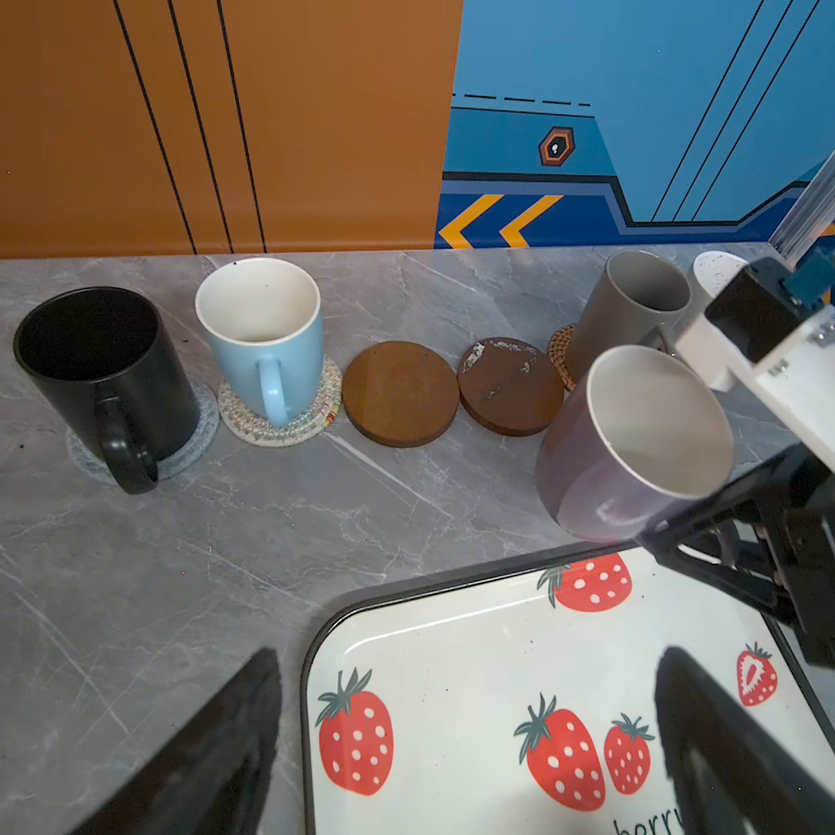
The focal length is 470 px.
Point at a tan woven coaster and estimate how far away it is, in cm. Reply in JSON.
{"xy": [559, 343], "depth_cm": 51.7}
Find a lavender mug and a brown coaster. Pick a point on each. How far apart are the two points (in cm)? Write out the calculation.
Lavender mug: pixel (637, 442), depth ≈ 31.6 cm
Brown coaster: pixel (401, 390), depth ≈ 43.6 cm
Offset across the image ≈ 18.2 cm
Depth offset = 43.6 - 31.6 = 12.0 cm
Total distance = sqrt(offset across the image^2 + depth offset^2) = sqrt(18.2^2 + 12.0^2) = 21.8 cm
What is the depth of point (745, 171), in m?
0.657
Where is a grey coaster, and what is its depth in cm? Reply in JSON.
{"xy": [206, 427], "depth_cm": 38.7}
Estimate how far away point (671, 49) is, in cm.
50.2
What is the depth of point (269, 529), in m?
0.356
